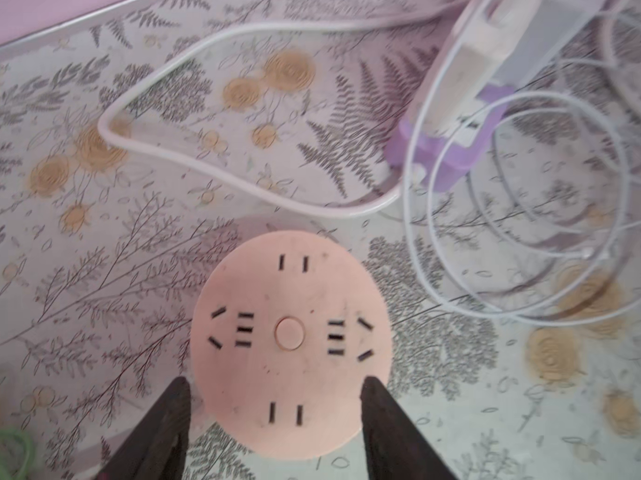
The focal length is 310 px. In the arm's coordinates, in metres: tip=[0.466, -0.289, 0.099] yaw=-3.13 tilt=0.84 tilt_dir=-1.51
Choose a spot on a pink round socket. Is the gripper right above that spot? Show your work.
Pink round socket: pixel (291, 347)
Spot straight below the gripper: (281, 377)
Error right in the picture ~ 0.004 m
Error up in the picture ~ 0.012 m
Picture right, in the arm's axes = (cos(yaw), sin(yaw)) = (cos(-3.13), sin(-3.13)) = (-1.000, -0.012)
Picture up, in the arm's axes = (-sin(yaw), cos(yaw)) = (0.012, -1.000)
Move = error right * picture right + error up * picture up = 0.004 * (-1.000, -0.012) + 0.012 * (0.012, -1.000) = (-0.004, -0.012) m
Goal = tip + move = (0.466, -0.289) + (-0.004, -0.012) = (0.462, -0.301) m
Length of the move = sqrt((-0.004)**2 + (-0.012)**2) = 0.013 m
Lined up (within 0.02 m)? 0.013 < 0.02, so yes
